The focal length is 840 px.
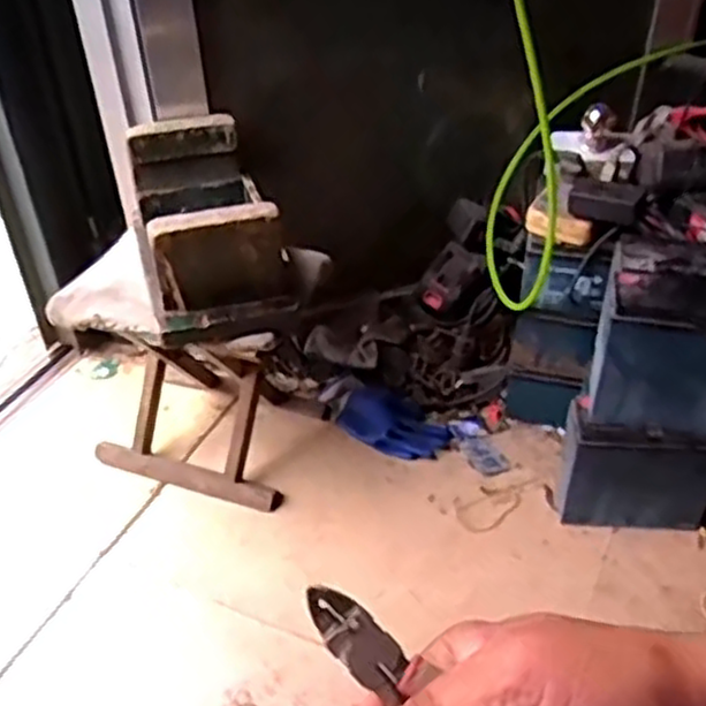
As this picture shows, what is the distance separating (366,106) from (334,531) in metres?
0.641

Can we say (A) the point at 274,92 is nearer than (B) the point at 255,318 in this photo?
No

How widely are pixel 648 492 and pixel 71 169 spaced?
970mm

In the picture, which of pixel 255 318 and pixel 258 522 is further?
pixel 258 522

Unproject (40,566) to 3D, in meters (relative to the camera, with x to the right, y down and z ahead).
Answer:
(-0.405, 0.277, 1.097)

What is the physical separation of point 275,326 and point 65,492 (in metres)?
0.444

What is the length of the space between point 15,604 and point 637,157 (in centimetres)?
100.3

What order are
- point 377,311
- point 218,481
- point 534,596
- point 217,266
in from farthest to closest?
point 377,311 → point 218,481 → point 534,596 → point 217,266

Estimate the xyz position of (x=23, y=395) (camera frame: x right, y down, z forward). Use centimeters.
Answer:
(-52.6, 6.9, 136.4)

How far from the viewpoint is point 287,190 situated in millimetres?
1406

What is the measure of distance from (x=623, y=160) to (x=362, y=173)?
426 millimetres

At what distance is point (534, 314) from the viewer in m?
1.147

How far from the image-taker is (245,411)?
1.176 metres

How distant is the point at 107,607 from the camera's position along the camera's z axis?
1.032 m

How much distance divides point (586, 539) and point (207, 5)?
892 millimetres

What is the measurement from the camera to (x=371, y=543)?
42.93 inches

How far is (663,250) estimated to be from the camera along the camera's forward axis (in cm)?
100.4

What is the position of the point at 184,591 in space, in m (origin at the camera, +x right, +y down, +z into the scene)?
(-0.210, 0.298, 1.045)

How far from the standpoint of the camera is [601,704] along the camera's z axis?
259 millimetres

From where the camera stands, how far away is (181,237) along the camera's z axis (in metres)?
0.875

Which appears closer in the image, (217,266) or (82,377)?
(217,266)

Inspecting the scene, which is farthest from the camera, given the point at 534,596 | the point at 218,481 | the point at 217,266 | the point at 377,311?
the point at 377,311

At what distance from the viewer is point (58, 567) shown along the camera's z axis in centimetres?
109.1
